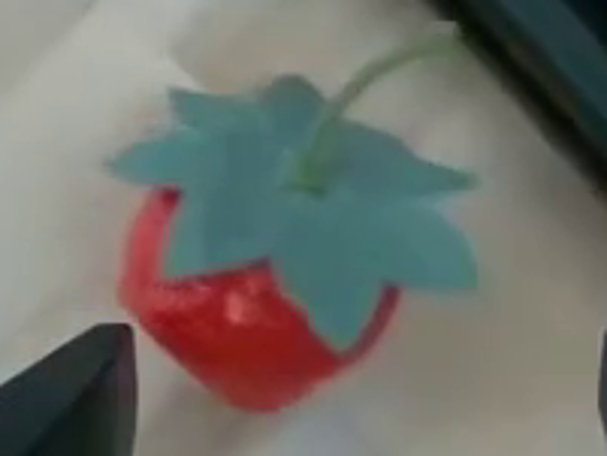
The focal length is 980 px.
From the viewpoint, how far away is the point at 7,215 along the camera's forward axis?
0.429ft

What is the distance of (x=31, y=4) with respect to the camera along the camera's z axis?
0.419ft

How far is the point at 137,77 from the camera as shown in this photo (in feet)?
0.430

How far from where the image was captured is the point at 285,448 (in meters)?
0.142

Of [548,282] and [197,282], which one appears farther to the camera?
[548,282]

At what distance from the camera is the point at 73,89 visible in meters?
0.130

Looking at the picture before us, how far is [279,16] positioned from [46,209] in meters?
0.041

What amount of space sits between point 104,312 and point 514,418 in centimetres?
6.3

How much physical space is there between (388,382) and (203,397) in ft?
0.088

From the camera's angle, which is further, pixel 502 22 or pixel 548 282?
pixel 548 282

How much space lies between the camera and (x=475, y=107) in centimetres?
14.2

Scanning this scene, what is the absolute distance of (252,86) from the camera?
133 mm

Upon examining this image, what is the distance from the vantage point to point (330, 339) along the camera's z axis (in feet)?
0.358

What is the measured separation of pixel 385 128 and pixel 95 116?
4.0 cm

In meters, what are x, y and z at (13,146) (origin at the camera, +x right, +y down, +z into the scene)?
(-0.038, -0.011, 0.130)

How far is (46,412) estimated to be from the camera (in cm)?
8.2

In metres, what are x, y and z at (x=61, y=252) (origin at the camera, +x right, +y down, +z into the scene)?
(-0.032, 0.003, 0.133)

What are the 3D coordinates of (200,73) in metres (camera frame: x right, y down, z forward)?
(-0.014, -0.021, 0.133)
